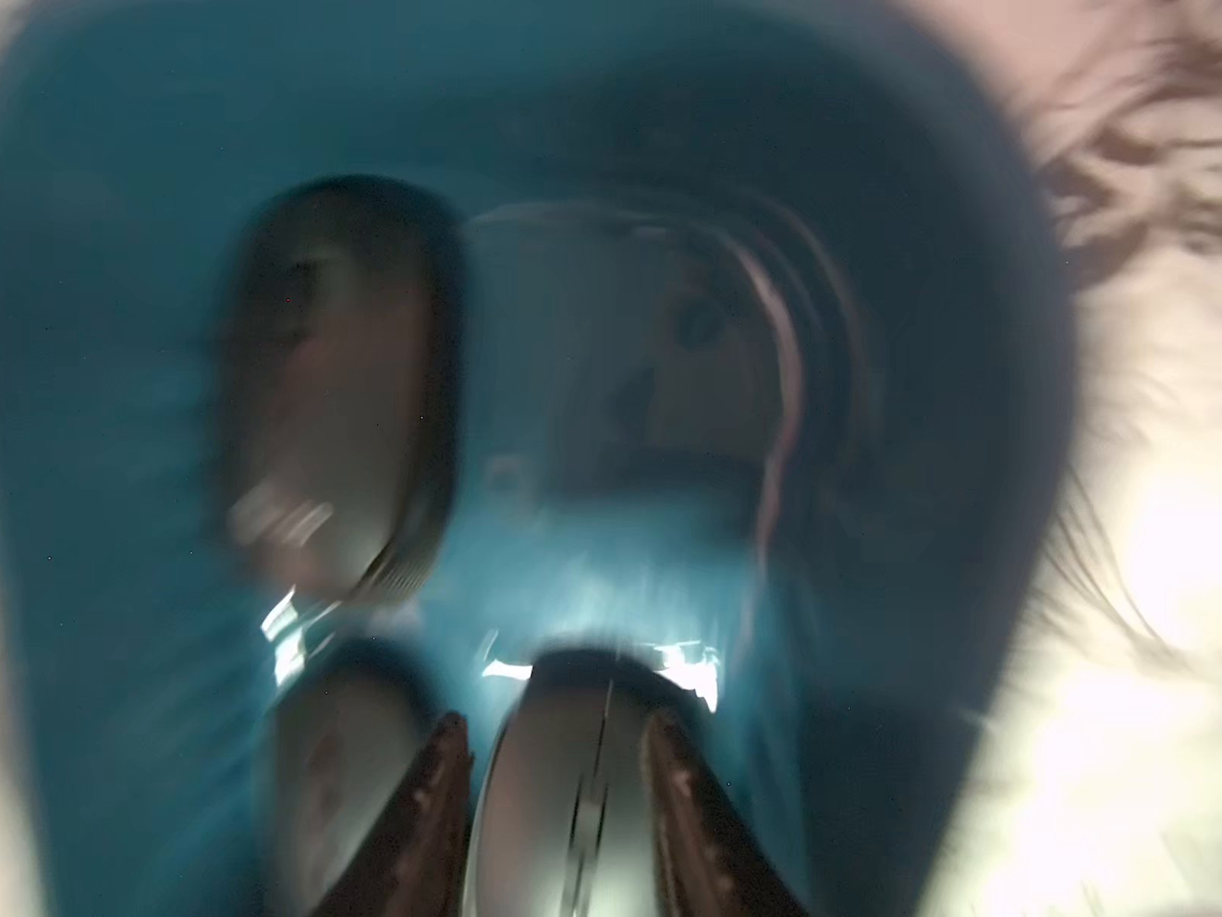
The camera is separated from the black mouse by four inches.
The breadth of the black mouse is about two inches.
